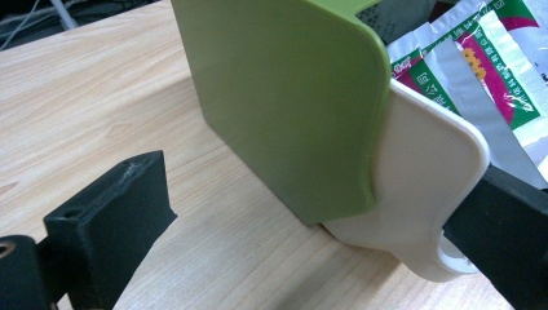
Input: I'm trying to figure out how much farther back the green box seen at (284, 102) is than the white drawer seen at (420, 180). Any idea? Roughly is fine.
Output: 0.04 metres
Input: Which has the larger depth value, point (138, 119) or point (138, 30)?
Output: Point (138, 30)
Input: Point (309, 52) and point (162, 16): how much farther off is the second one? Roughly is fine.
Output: 0.25 metres
